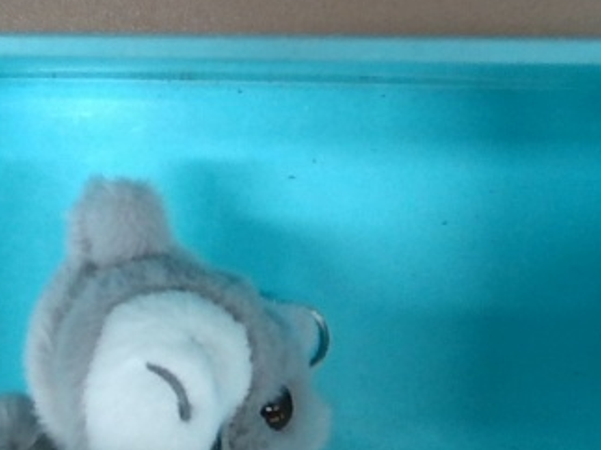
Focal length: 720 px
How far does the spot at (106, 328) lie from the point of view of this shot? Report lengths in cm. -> 13.5
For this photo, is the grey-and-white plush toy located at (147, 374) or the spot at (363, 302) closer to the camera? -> grey-and-white plush toy located at (147, 374)
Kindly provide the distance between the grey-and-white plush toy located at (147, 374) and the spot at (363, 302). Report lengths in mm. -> 115
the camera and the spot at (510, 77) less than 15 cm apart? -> no
